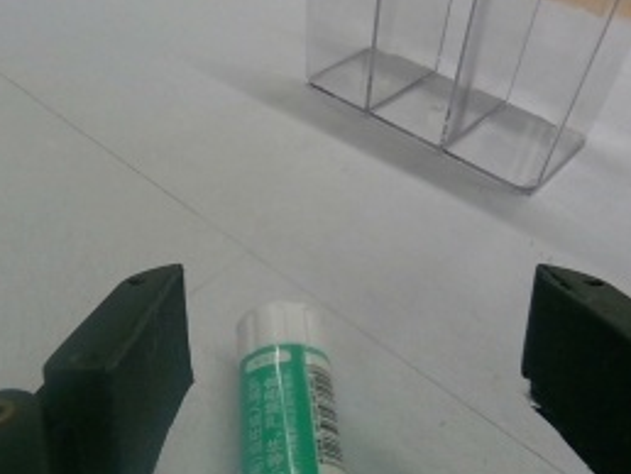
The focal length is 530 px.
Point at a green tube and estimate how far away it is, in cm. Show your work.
Location: (294, 455)
Opposite edges: (241, 433), (339, 432)
Size in the image = √((339 - 241)² + (433 - 432)²) = 98 px
Real size ≈ 2.3 cm
Depth = focal length × real size / size in the image = 530 × 2.3 / 98 = 12.4 cm
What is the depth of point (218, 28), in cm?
31.2
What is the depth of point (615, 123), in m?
0.252
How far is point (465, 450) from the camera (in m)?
0.145
